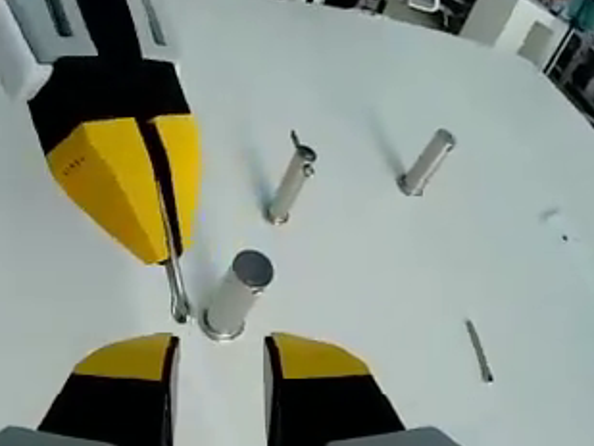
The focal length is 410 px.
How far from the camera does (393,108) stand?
0.454 m

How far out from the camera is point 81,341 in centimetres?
18.8

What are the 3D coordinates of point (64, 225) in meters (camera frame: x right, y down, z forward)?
(-0.142, 0.006, 0.222)

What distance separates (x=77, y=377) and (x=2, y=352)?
0.137 m

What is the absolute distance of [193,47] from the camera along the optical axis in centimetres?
39.1

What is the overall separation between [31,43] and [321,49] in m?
0.450

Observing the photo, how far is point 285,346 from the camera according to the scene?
0.107 m

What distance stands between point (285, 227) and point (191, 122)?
15.9 centimetres

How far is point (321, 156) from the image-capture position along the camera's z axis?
1.150ft

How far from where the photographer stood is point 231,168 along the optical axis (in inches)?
11.99

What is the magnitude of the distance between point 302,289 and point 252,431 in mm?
98

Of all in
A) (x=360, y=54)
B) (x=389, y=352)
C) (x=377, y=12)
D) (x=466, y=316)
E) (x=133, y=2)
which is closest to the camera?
(x=133, y=2)

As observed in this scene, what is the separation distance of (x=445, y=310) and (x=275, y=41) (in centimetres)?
35.9

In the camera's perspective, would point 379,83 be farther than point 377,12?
No

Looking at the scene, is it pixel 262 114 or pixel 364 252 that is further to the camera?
pixel 262 114

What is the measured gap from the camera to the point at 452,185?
1.311 feet

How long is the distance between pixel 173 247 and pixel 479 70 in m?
0.746

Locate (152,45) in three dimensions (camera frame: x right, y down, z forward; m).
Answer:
(-0.051, -0.064, 0.130)

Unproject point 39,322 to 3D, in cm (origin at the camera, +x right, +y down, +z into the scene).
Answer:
(-13.3, 5.9, 18.3)

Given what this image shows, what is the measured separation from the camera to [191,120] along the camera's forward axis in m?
0.137

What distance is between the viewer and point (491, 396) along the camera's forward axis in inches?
10.27

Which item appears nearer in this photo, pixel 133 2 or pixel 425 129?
pixel 133 2

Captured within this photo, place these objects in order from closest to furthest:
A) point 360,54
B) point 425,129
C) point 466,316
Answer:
point 466,316, point 425,129, point 360,54
